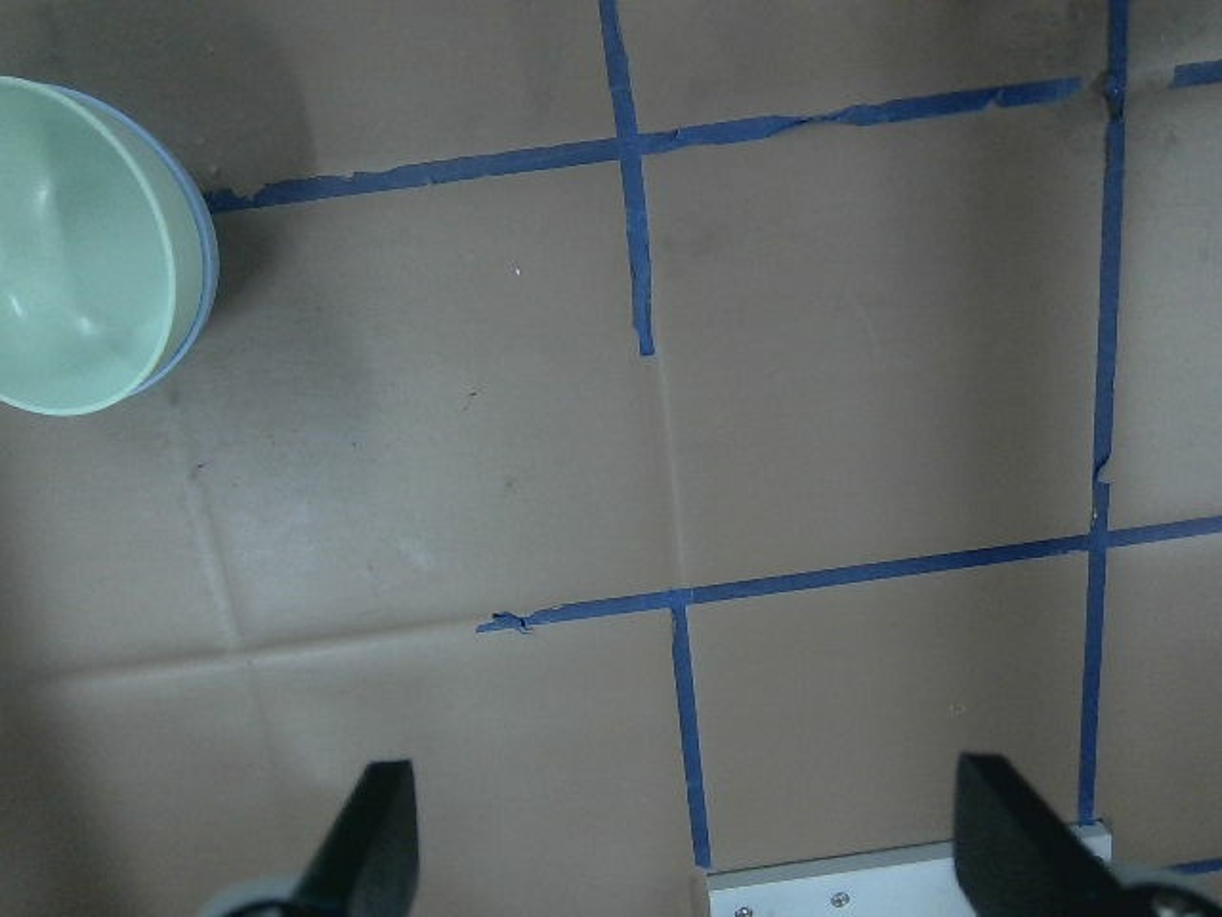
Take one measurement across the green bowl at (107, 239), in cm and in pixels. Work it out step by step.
Real span: about 12.4 cm
Opposite edges: (108, 107), (108, 405)
Span in the image = 405 - 107 = 298 px
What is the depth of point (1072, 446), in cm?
47.6
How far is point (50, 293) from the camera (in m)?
0.417
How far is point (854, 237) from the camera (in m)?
0.438
